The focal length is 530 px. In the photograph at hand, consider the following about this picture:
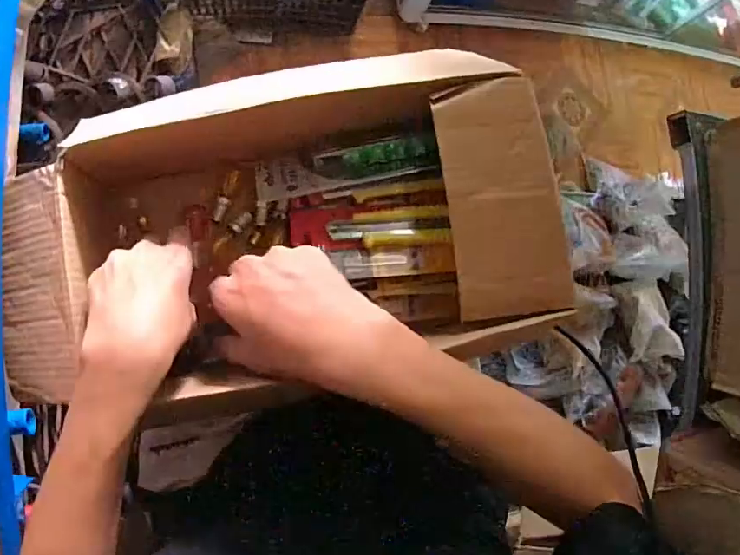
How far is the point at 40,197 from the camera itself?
1.068ft

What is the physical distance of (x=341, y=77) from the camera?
1.271ft

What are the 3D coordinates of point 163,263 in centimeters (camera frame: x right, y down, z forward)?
(-14.0, -1.0, 34.2)

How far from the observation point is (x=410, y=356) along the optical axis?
31.7 centimetres

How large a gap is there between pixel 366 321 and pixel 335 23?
2.804 feet

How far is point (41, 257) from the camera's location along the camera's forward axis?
33.0 cm

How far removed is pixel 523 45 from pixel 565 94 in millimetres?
145

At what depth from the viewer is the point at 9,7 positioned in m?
0.298

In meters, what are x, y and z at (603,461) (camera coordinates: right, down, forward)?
(0.177, 0.128, 0.345)

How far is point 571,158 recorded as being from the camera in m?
1.149

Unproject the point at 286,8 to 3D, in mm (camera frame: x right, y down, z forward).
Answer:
(-135, -521, 936)

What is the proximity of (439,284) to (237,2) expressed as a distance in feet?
2.456

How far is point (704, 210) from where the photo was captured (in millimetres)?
395

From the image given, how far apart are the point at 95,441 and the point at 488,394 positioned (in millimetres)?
240

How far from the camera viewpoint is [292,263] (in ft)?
1.131

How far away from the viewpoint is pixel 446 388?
12.42 inches
